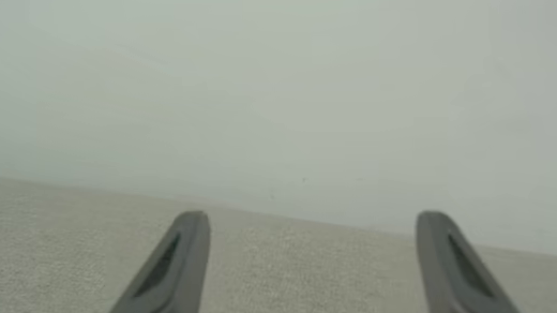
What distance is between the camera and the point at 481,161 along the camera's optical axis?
576mm

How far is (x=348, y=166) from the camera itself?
61.4 centimetres

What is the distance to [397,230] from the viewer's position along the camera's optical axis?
2.067 feet

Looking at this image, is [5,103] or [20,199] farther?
[5,103]

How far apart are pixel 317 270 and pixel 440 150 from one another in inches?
10.31

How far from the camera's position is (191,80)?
2.020ft

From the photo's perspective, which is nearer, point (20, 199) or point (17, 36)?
point (20, 199)

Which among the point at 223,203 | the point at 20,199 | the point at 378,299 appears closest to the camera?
the point at 378,299

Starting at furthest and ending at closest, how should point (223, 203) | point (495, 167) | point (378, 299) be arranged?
point (223, 203), point (495, 167), point (378, 299)

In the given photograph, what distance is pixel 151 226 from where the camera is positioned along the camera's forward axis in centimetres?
44.9

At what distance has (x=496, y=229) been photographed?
602 mm

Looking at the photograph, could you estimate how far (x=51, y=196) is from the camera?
0.507 m

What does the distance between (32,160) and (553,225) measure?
26.05 inches

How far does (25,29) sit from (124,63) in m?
0.127

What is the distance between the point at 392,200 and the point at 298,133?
0.139 m

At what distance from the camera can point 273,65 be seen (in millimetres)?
589

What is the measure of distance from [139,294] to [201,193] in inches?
23.21

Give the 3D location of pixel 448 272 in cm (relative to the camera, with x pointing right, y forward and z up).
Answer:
(2.8, 8.5, -1.9)

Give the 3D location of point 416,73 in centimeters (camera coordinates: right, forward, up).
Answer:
(14.7, 55.7, 8.9)

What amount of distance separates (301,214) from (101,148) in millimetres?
268

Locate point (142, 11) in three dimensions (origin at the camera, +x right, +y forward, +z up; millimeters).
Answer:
(-149, 599, 160)

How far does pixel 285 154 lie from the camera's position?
0.625 meters

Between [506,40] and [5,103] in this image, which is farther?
[5,103]
